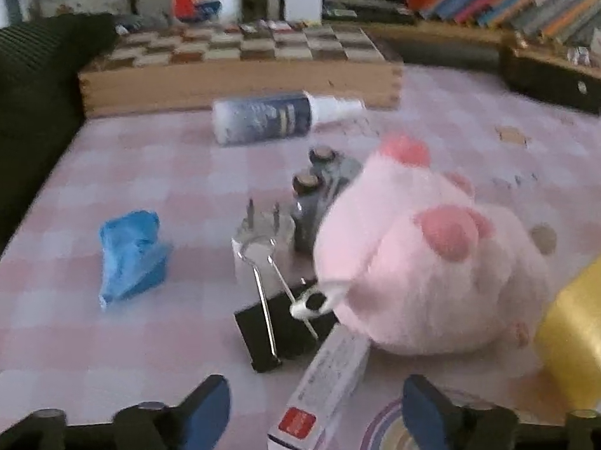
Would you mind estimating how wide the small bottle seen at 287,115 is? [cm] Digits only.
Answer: 3
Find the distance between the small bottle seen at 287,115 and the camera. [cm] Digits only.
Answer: 34
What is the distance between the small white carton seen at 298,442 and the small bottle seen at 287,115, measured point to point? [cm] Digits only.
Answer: 26
